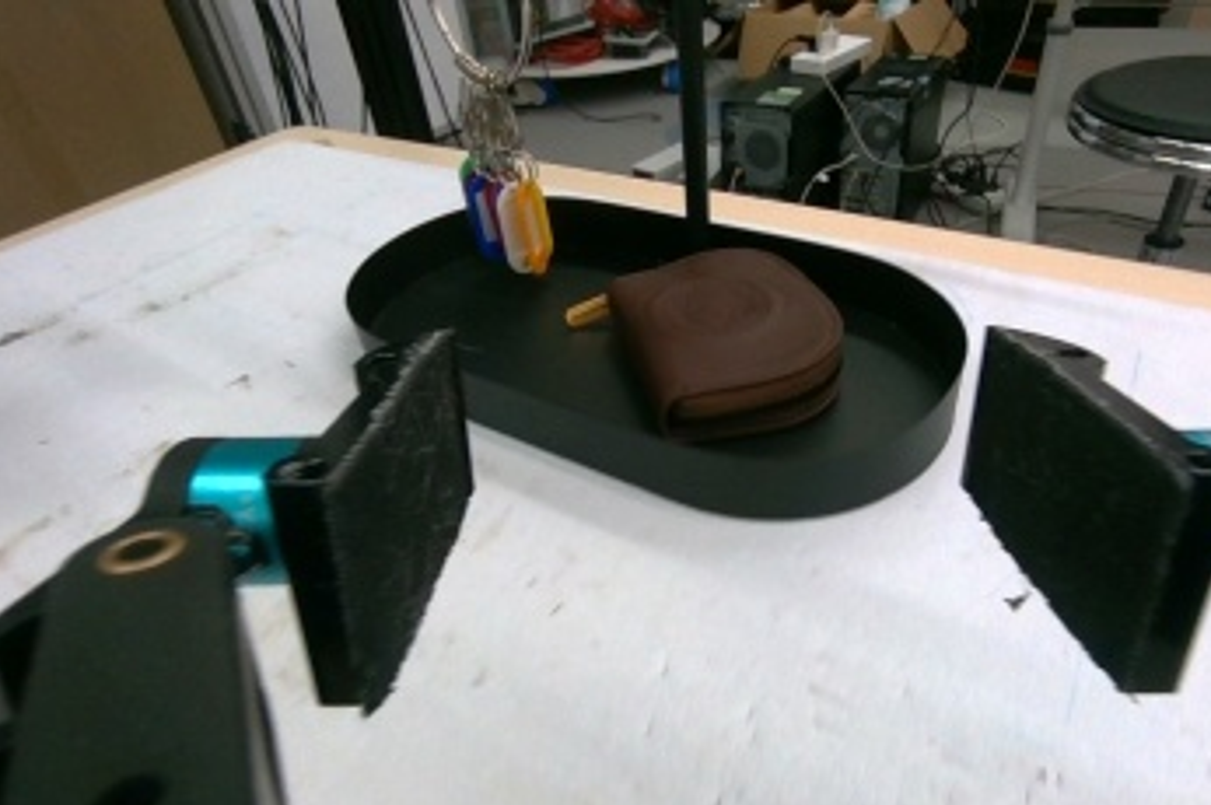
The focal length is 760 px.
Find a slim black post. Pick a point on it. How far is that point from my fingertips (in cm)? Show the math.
Where the fingertips would meet: pixel (716, 477), depth ≈ 11.2 cm
Slim black post: pixel (393, 92), depth ≈ 140.2 cm
Ahead = object depth − fingertip depth = 140.2 − 11.2 = 129.0 cm
Right of the fingertips ≈ -49.4 cm
Down from the fingertips ≈ -61.9 cm
Straight-line distance = √(ahead² + right² + down²) = √(129.0² + (-49.4)² + (-61.9)²) = 151.4 cm
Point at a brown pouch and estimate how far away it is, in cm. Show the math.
Pixel: (726, 323)
Edges: (640, 371), (837, 311)
Apparent size = √((837 − 640)² + (371 − 311)²) = 206 px
Physical size ≈ 8.4 cm
Distance = focal length × physical size ÷ apparent size = 760 × 8.4 ÷ 206 = 31.0 cm
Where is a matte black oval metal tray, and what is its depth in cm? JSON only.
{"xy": [547, 376], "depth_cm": 34.8}
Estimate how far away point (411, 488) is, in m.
0.091
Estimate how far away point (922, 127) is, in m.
1.656
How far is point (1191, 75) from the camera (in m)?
0.926
